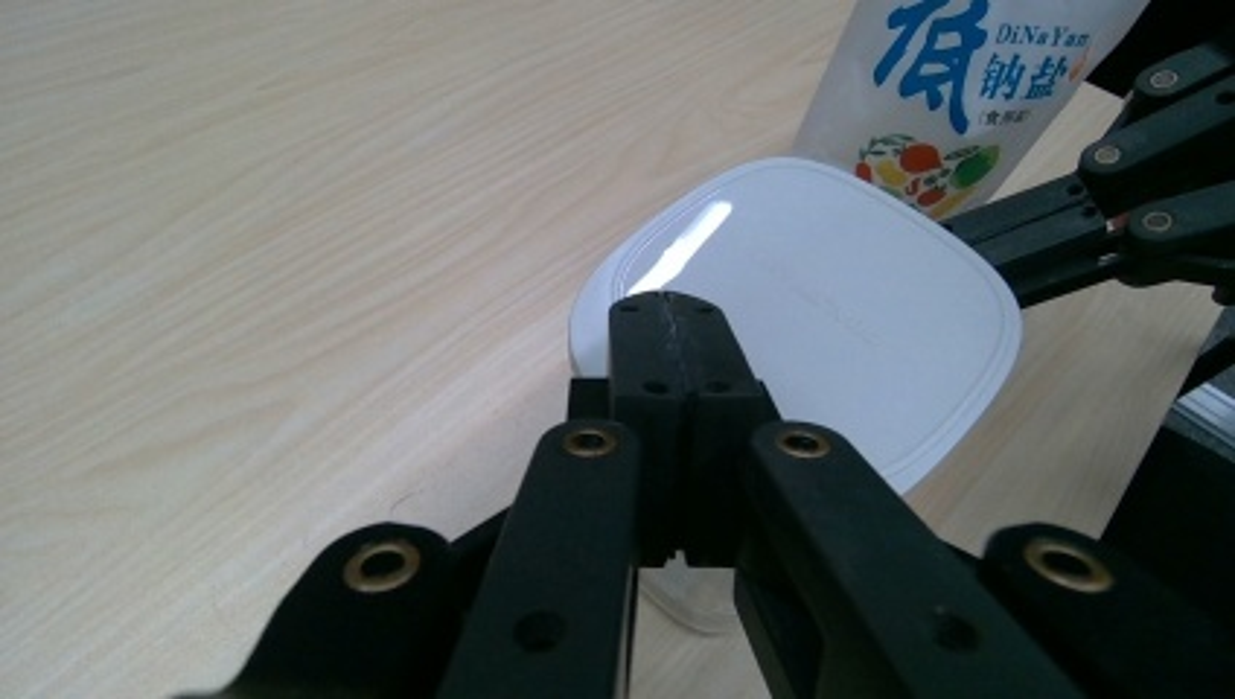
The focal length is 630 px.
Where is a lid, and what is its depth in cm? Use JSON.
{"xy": [814, 292], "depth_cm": 11.9}
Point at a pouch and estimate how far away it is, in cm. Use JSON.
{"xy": [977, 80], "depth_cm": 20.7}
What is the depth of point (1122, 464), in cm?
24.9
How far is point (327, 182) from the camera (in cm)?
30.3
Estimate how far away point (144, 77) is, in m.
0.34
